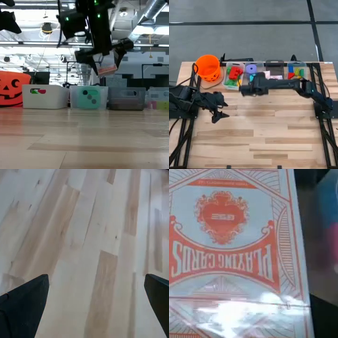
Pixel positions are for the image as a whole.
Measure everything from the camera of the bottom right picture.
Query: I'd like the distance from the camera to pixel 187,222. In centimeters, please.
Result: 10 centimeters.
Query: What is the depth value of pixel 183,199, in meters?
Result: 0.10 meters.
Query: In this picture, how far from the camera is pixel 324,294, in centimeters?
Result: 25 centimeters.
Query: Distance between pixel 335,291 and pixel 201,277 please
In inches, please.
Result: 7 inches.
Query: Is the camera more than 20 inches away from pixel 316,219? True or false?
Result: False.
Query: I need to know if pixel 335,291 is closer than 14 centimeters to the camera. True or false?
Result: False.
